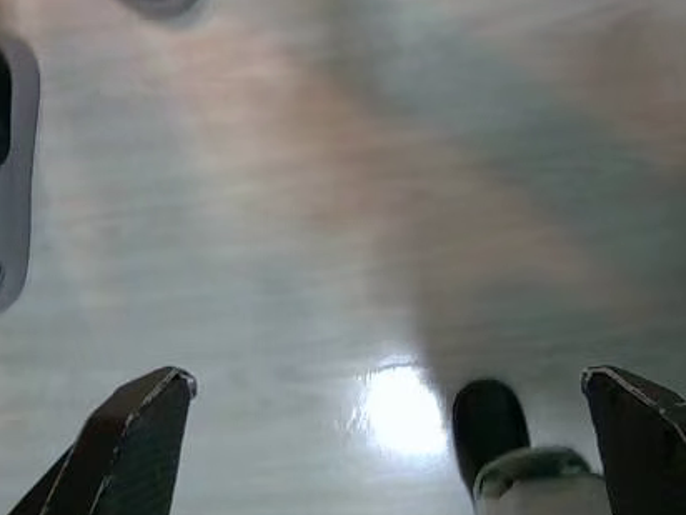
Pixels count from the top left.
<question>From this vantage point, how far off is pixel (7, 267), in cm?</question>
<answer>Approximately 67.0 cm.</answer>
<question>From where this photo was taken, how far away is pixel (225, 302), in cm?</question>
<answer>Looks like 67.0 cm.</answer>
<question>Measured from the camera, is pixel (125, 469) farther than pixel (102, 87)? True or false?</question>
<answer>false</answer>
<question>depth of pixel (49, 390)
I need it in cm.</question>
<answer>Maybe 68.5 cm.</answer>
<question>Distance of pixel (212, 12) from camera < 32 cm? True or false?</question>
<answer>false</answer>
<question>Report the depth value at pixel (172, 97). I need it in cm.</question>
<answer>The depth is 66.4 cm.</answer>
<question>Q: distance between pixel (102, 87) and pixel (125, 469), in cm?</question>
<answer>Just about 65.3 cm.</answer>
